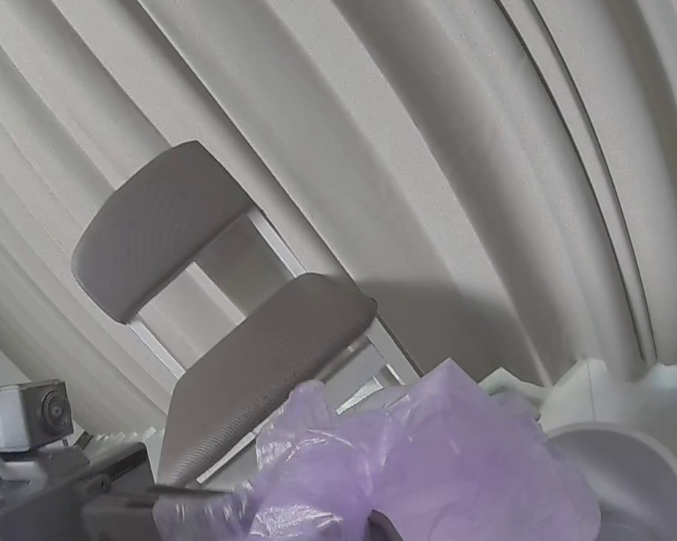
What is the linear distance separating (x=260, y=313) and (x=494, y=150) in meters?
0.50

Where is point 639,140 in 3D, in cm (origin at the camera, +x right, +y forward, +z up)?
(36.5, 38.1, 16.9)

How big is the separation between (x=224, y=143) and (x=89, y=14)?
40.6cm

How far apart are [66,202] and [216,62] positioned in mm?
645

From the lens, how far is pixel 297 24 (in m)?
0.53

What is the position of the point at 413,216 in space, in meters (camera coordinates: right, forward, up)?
(0.132, 0.670, 0.097)

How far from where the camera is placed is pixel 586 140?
417mm

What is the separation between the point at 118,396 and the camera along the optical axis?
160.3 centimetres

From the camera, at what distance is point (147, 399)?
1.50m

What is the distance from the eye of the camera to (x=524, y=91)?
0.41m

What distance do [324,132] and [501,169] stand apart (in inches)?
11.19

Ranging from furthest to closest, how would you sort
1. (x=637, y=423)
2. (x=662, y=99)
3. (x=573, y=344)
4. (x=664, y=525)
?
(x=573, y=344) > (x=637, y=423) > (x=662, y=99) > (x=664, y=525)

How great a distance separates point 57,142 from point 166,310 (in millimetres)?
534

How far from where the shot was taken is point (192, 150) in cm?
72.9

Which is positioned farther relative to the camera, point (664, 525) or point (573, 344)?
point (573, 344)

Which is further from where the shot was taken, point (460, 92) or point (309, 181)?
point (309, 181)

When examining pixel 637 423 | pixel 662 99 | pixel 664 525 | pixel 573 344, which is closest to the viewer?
pixel 664 525

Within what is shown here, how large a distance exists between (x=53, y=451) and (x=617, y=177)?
1.999ft

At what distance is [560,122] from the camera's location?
0.42 m

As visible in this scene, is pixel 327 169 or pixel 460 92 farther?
pixel 327 169

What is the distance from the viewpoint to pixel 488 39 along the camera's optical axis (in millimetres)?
394

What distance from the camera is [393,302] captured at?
704 millimetres

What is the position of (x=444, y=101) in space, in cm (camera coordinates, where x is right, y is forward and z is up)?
(14.7, 50.7, 24.0)
